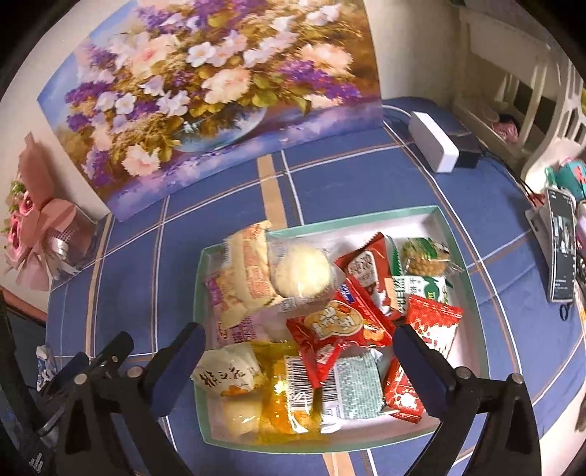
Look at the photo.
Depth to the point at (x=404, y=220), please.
24 centimetres

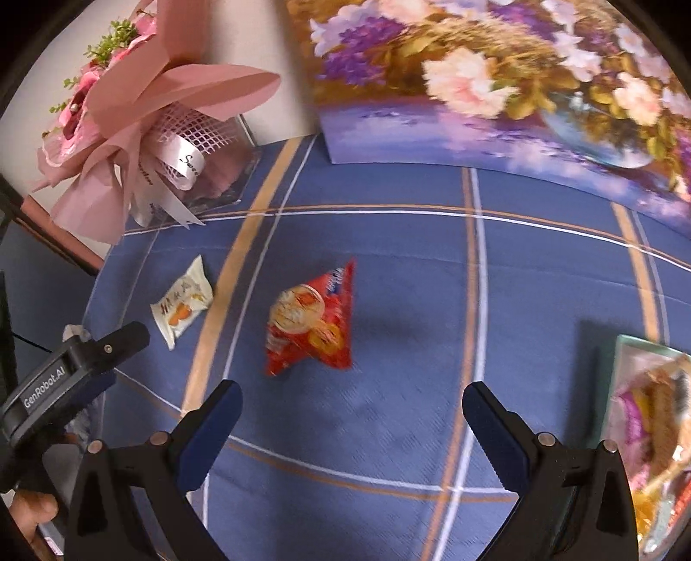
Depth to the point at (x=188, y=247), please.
29 centimetres

